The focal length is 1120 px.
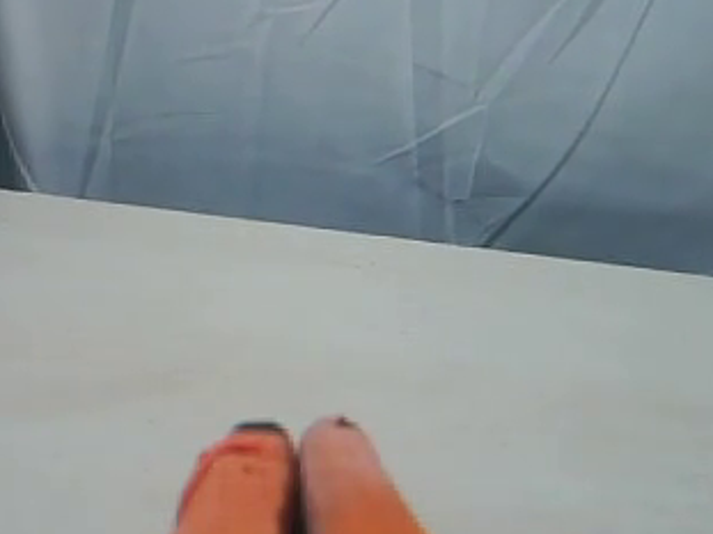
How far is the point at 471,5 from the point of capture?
2.421ft

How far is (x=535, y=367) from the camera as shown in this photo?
1.974 feet

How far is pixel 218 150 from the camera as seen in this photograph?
770 mm

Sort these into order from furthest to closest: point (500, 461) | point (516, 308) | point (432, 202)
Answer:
point (432, 202) → point (516, 308) → point (500, 461)

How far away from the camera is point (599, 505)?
50.0cm

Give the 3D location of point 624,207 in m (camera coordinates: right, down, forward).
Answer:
(0.188, -0.043, 0.808)

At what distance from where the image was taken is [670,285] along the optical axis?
2.387ft

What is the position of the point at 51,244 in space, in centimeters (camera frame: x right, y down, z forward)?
(-17.4, -1.3, 63.6)

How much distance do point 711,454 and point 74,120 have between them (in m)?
0.448

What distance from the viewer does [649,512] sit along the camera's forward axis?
0.503m

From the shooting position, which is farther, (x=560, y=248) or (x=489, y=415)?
(x=560, y=248)

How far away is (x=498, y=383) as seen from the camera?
578mm

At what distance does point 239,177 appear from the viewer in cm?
78.0

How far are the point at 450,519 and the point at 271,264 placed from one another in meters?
0.230

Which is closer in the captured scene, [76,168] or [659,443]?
[659,443]

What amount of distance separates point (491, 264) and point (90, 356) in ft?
0.913

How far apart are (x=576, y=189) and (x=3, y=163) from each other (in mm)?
405

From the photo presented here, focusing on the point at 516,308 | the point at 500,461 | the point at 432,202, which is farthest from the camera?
the point at 432,202

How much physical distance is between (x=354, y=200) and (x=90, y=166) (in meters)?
0.185

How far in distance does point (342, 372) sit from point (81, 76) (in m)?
0.306

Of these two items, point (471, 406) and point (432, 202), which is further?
point (432, 202)

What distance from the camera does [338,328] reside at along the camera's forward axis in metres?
0.601

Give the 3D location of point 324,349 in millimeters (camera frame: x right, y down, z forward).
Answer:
(-17, 42, 578)
